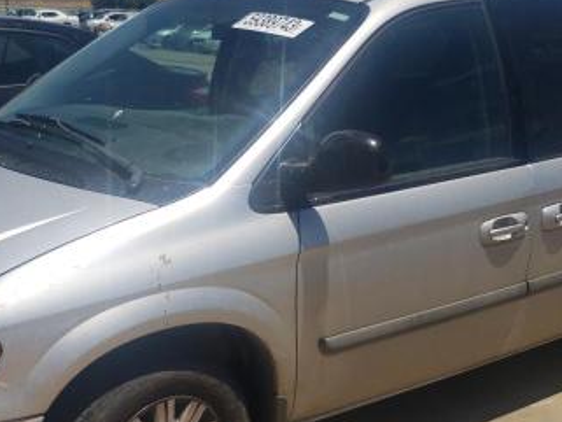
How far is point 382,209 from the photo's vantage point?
10.2ft

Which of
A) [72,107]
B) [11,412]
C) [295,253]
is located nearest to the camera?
[11,412]

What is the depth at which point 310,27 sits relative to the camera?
3.27 metres

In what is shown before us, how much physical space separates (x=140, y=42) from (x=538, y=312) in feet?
6.58

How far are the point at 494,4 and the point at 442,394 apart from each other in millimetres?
1796

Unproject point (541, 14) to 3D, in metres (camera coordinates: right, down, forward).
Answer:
(1.06, -0.80, 3.82)

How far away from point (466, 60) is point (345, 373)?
1.28 metres

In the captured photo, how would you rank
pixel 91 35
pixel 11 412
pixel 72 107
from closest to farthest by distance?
pixel 11 412, pixel 72 107, pixel 91 35

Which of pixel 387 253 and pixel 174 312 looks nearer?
pixel 174 312

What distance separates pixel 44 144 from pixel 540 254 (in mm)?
1968

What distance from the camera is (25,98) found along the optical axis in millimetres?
3842

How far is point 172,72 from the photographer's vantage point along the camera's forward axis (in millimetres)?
3560

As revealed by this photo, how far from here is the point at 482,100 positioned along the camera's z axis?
3.53 meters

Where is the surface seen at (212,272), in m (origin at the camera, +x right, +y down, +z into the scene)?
(-0.20, 0.18, 2.70)

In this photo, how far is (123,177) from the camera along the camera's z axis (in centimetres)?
286

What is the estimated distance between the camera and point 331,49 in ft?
10.3

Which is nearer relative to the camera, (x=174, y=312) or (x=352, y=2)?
(x=174, y=312)

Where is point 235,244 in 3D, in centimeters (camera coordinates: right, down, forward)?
(-14, 10, 275)

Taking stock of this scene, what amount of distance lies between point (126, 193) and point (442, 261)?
120 cm

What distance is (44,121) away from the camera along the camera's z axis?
11.4 feet

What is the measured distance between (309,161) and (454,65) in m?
0.89

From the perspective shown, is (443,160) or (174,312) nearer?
(174,312)

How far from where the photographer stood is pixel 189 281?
2.65 metres
